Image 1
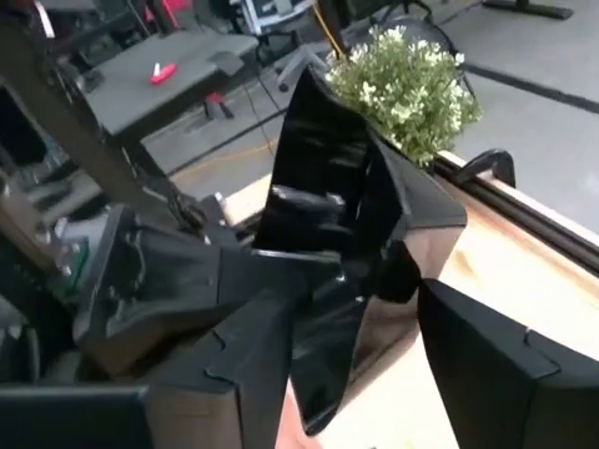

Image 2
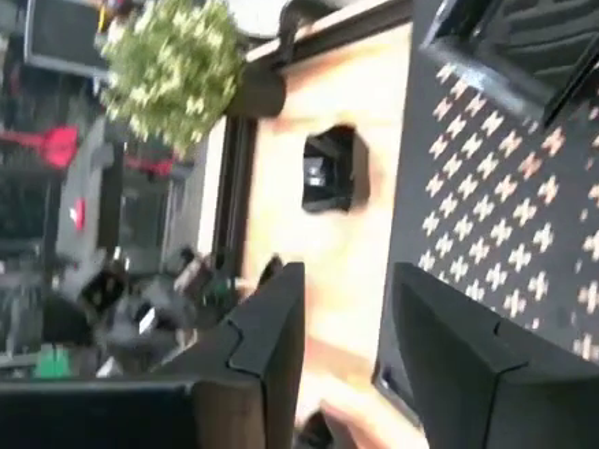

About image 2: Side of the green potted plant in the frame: left.
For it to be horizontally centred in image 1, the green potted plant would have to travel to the left.
